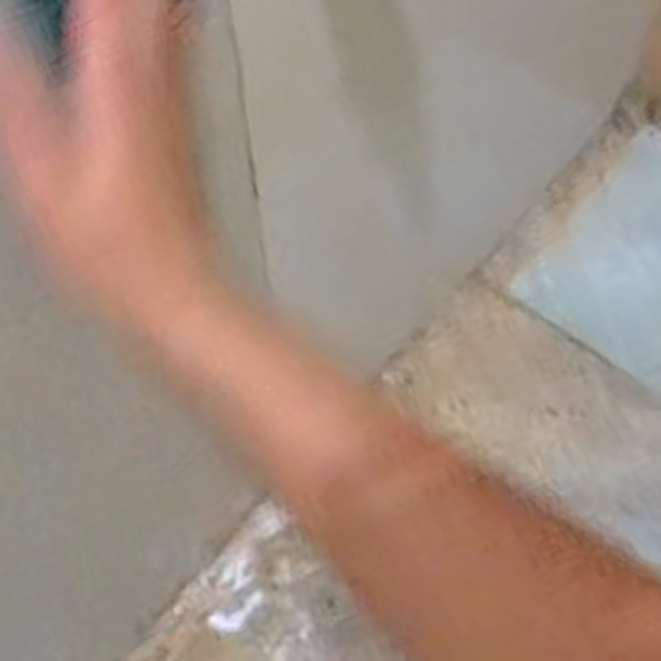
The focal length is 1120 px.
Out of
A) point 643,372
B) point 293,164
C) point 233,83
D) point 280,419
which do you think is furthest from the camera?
point 643,372

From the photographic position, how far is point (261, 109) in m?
0.543

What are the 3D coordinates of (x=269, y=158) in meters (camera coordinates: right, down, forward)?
(-0.031, -0.088, 0.568)

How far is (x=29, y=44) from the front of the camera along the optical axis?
1.151 feet

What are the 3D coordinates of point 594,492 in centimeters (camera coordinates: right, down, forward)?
(18.2, 11.1, 85.1)

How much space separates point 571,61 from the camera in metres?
0.994

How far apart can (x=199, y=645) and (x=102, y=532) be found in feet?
0.331

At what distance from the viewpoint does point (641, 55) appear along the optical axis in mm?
953

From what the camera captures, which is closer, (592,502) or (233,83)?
(233,83)

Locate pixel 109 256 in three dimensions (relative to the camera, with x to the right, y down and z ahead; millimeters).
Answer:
(-74, -25, 371)

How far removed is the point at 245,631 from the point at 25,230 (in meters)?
0.502

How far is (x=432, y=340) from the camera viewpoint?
2.938 ft

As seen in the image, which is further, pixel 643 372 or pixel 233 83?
pixel 643 372

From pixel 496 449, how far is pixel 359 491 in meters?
0.483

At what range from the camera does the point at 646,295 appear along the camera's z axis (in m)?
0.912

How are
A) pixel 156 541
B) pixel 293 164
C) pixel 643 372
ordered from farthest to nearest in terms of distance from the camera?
pixel 643 372 > pixel 156 541 > pixel 293 164

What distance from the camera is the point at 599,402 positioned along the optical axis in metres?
0.884

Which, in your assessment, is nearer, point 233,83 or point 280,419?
point 280,419

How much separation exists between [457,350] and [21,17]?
1.933ft

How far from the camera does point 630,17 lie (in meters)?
0.936

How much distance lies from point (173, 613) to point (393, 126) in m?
0.376

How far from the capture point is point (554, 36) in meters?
0.987

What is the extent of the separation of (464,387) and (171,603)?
0.267 m
